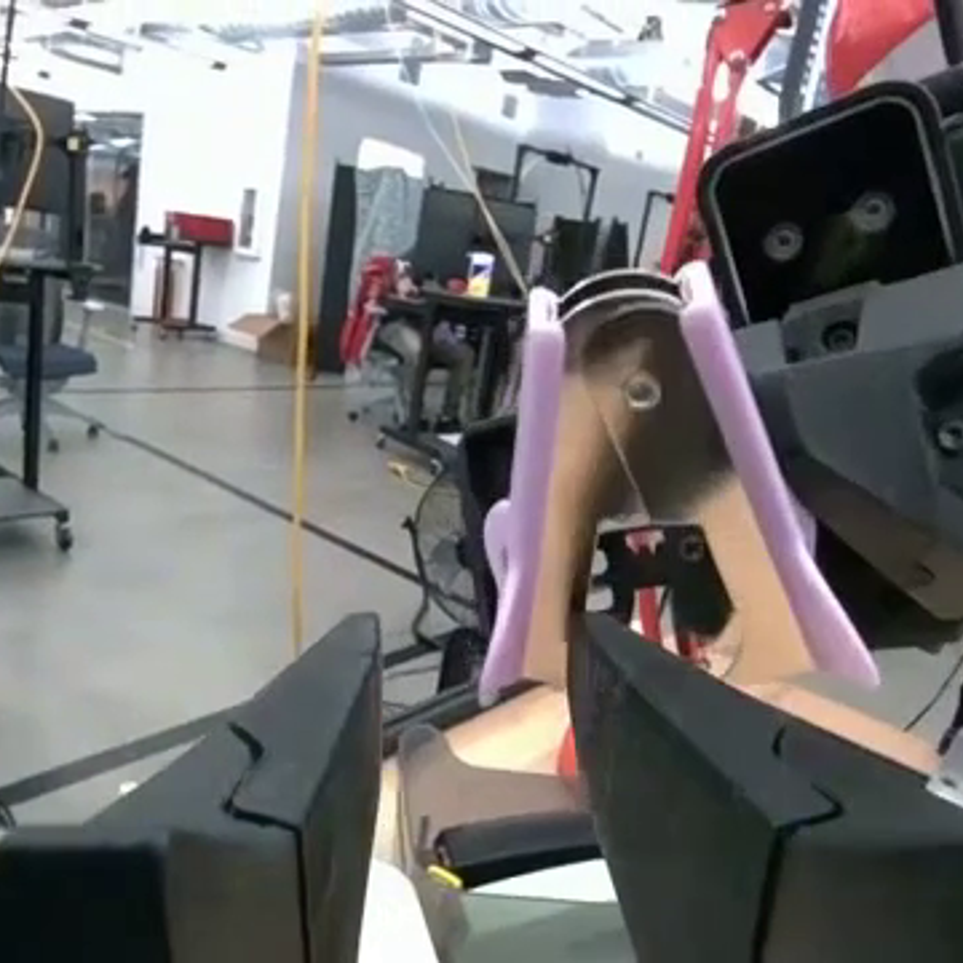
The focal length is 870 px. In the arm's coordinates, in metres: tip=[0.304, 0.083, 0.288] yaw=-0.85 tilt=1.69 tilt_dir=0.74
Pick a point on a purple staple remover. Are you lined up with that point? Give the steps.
Purple staple remover: pixel (651, 458)
Going straight down, the gripper lands at: (469, 641)
Offset right in the picture ≈ 0.016 m
Offset up in the picture ≈ -0.003 m
Picture right, in the arm's axes = (cos(yaw), sin(yaw)) = (cos(-0.85), sin(-0.85)) = (0.660, -0.751)
Picture up, in the arm's axes = (-sin(yaw), cos(yaw)) = (0.751, 0.660)
Move = offset right · picture right + offset up · picture up = 0.016 · (0.660, -0.751) + (-0.003) · (0.751, 0.660) = (0.008, -0.014) m
Target = tip + move = (0.304, 0.083) + (0.008, -0.014) = (0.312, 0.069) m
Length of the move = √(0.008² + (-0.014)²) = 0.016 m
Lined up (within 0.02 m)? 0.016 < 0.02, so yes
